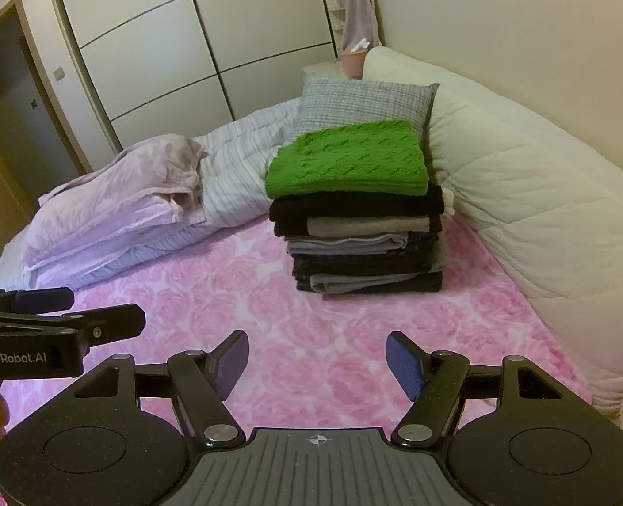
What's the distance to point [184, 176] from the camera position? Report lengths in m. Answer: 0.920 m.
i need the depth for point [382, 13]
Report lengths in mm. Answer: 1175 mm.
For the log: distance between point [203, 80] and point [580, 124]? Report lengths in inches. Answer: 80.6 in.
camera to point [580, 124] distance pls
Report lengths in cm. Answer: 44.0 cm.
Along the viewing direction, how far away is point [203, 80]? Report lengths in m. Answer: 1.830 m.
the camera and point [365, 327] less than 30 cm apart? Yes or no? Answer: No.
